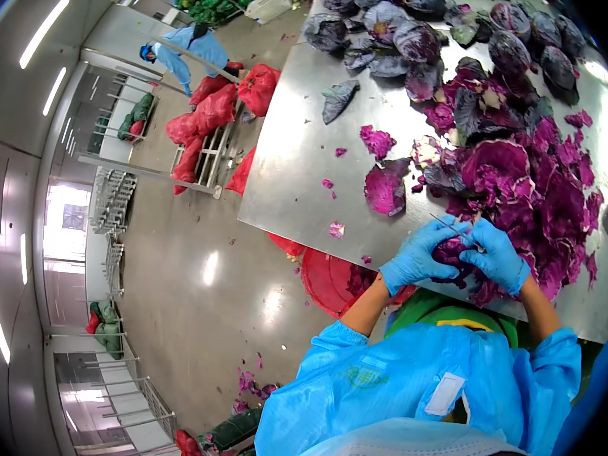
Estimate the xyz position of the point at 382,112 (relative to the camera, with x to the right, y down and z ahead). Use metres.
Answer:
(0.209, -0.296, 0.529)

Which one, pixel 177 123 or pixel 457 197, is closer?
pixel 457 197

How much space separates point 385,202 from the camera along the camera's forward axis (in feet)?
1.66

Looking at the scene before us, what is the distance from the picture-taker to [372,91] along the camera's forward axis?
0.55m

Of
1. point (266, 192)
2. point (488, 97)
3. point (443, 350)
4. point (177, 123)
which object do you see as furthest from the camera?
point (177, 123)

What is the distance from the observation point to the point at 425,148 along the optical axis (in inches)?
18.04

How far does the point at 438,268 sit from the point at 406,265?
59 mm

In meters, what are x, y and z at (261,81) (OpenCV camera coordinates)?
(-0.255, -0.918, 1.243)

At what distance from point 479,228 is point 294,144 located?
0.56m

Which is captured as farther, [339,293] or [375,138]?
[339,293]

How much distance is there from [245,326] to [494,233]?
1.91m

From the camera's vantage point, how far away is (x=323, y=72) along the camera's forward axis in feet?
2.15

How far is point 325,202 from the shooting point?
2.007 ft

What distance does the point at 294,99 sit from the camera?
2.343ft

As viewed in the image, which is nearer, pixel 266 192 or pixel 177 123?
pixel 266 192

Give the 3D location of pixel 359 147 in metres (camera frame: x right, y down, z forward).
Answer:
(0.143, -0.205, 0.564)

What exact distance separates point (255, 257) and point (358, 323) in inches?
60.11

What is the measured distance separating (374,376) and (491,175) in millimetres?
415

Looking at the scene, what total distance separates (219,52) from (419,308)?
2479 mm

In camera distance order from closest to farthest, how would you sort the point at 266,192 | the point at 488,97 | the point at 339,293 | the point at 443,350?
1. the point at 443,350
2. the point at 488,97
3. the point at 266,192
4. the point at 339,293

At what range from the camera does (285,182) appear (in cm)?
69.4

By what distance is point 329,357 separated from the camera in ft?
1.03

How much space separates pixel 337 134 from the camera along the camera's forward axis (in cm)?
60.7
